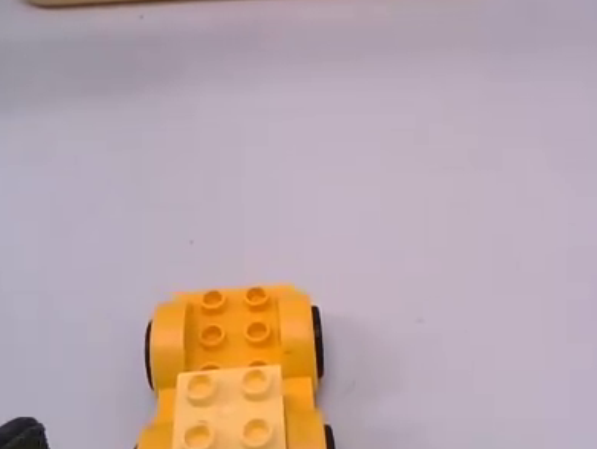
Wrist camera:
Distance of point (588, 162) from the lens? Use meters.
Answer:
0.310 meters.
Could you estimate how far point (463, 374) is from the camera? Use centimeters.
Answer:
22.4 centimeters.
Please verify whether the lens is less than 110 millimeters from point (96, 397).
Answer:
No.
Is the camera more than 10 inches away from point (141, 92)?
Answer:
Yes.
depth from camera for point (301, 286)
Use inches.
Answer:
10.1 inches.
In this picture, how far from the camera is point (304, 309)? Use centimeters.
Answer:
21.0 centimeters.
